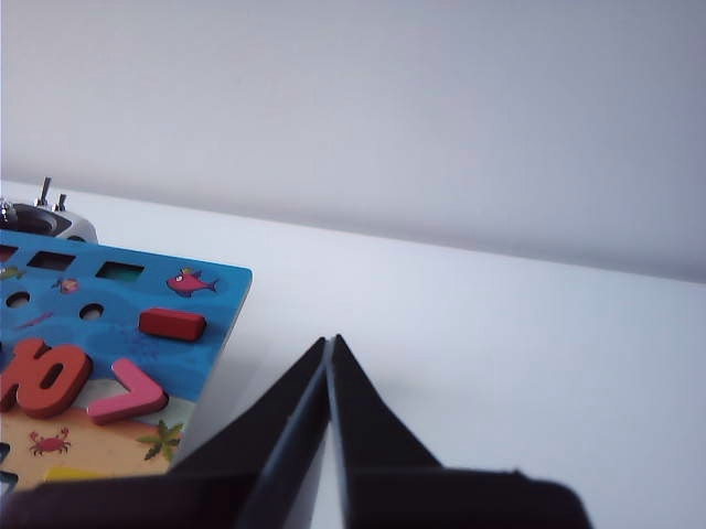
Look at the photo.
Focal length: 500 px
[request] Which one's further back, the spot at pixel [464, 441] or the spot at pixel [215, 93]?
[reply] spot at pixel [215, 93]
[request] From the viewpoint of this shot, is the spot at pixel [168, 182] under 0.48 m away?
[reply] no
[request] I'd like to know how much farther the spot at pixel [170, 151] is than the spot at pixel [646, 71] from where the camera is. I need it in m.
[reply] 0.111
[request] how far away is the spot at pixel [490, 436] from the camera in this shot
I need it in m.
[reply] 0.295
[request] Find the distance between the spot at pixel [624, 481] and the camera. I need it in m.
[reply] 0.273
